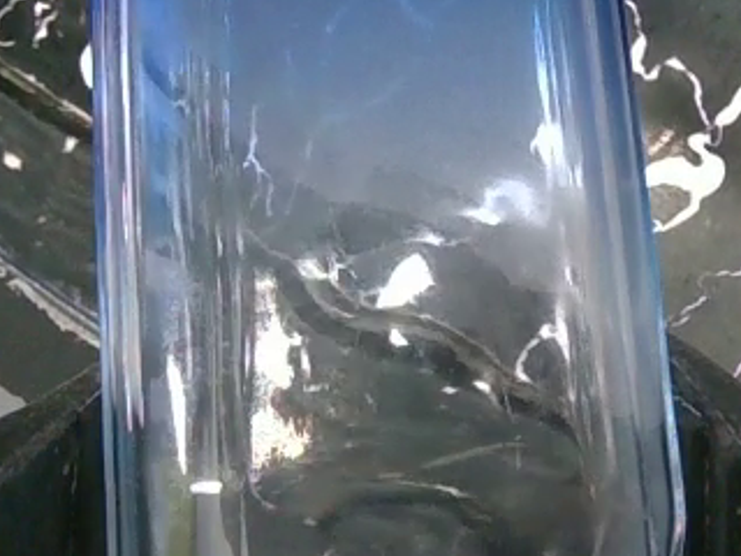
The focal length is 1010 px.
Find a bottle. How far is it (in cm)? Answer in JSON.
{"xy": [394, 499], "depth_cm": 10.1}
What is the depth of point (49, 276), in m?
0.390
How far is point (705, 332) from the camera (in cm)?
31.7
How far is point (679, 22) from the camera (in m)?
0.289
